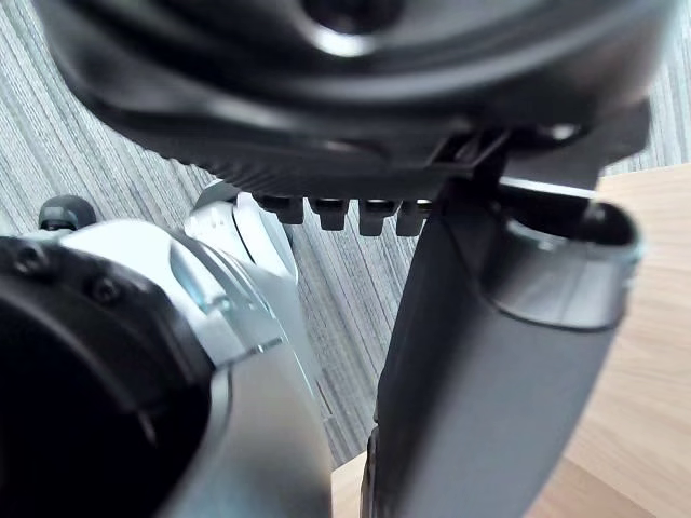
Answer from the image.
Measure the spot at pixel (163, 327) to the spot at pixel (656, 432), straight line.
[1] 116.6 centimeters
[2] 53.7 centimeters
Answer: [2]
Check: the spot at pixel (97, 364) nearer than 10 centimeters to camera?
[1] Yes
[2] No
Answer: [1]
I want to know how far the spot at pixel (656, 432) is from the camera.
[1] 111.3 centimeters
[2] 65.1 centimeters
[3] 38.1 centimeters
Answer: [3]
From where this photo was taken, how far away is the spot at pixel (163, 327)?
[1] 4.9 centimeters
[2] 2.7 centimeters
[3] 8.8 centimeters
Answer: [3]
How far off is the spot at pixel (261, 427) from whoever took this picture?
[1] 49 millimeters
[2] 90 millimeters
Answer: [2]
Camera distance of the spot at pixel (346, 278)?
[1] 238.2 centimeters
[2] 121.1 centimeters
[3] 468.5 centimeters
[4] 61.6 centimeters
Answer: [4]
